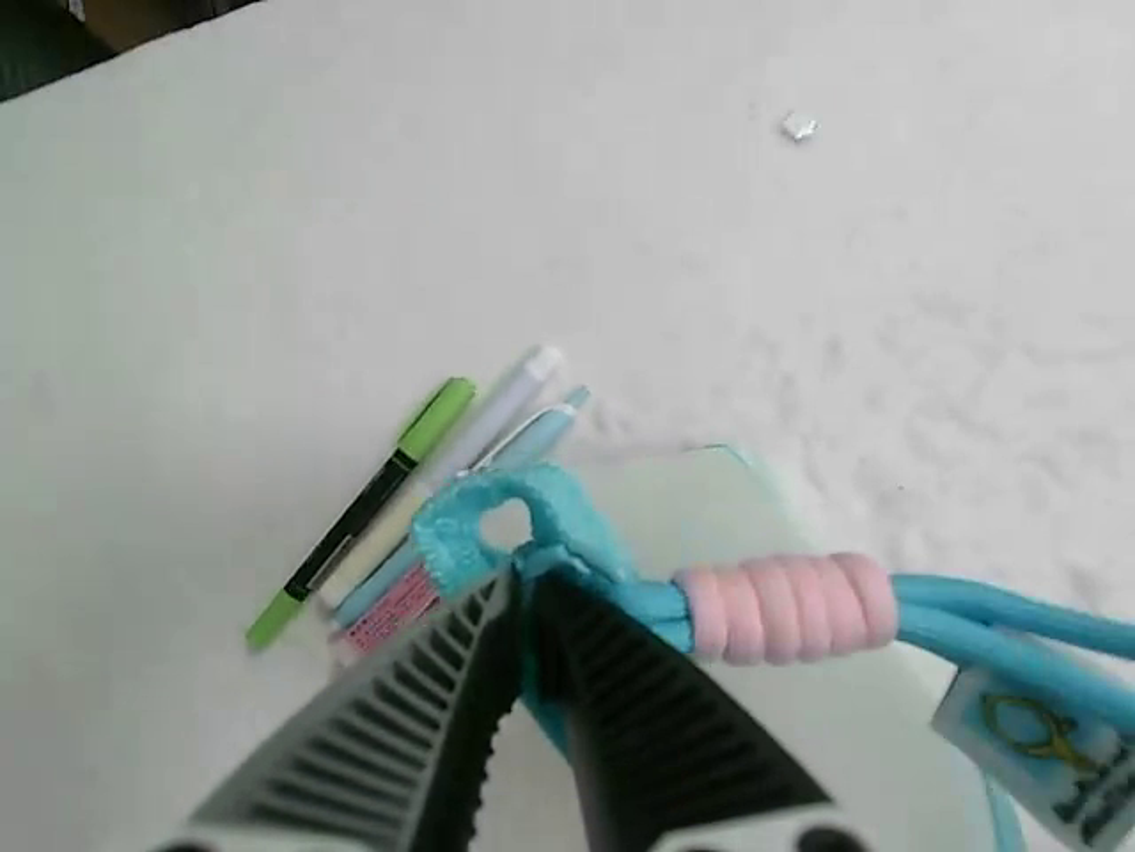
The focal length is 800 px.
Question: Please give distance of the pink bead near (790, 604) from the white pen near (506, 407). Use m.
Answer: ~0.21 metres

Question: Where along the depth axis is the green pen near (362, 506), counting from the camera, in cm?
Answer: ~32 centimetres

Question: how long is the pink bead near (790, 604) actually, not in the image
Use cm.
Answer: ~3 centimetres

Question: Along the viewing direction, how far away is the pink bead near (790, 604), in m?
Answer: ~0.12 metres

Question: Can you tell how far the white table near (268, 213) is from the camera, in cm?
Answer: ~35 centimetres

